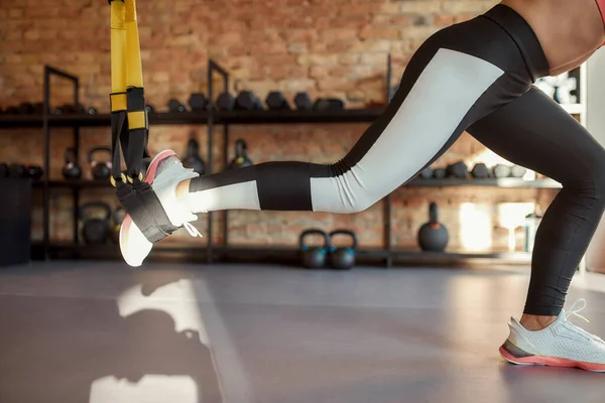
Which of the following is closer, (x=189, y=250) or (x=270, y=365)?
(x=270, y=365)

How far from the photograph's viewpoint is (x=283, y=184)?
1097 mm

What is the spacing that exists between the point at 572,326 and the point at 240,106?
2.85m

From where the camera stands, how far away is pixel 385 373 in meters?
1.21

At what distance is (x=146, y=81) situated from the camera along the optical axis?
4266 millimetres

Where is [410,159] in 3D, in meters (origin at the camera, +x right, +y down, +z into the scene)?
(0.23, -0.09, 1.03)

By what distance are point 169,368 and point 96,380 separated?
0.58 ft

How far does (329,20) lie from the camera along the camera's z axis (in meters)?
4.09

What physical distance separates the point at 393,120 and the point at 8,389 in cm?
105

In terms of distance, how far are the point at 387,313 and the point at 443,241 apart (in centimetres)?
177

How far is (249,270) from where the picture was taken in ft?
11.1

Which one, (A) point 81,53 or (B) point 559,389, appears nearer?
(B) point 559,389

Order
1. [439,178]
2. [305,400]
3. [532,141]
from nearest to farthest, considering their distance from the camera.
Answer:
[305,400] < [532,141] < [439,178]

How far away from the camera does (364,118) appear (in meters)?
3.72

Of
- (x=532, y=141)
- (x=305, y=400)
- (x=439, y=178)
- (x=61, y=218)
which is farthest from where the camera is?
(x=61, y=218)

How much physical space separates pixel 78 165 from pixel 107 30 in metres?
1.33

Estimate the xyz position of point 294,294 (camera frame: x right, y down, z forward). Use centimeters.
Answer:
(-4, 46, 239)

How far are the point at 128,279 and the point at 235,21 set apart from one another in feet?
8.04

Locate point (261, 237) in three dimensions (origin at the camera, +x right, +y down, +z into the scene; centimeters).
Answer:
(-35, 30, 412)

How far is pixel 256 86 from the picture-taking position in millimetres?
4152

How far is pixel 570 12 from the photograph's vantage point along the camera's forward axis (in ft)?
3.37

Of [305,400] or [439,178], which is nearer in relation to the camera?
[305,400]

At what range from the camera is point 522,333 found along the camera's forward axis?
130 cm
